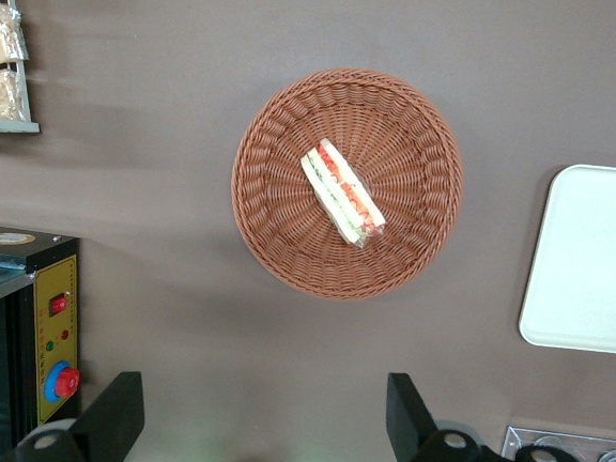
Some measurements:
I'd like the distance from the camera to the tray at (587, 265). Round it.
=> roughly 59 centimetres
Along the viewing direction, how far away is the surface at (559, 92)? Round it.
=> roughly 55 centimetres
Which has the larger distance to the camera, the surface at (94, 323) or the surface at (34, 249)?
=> the surface at (94, 323)
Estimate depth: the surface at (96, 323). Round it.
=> roughly 63 centimetres
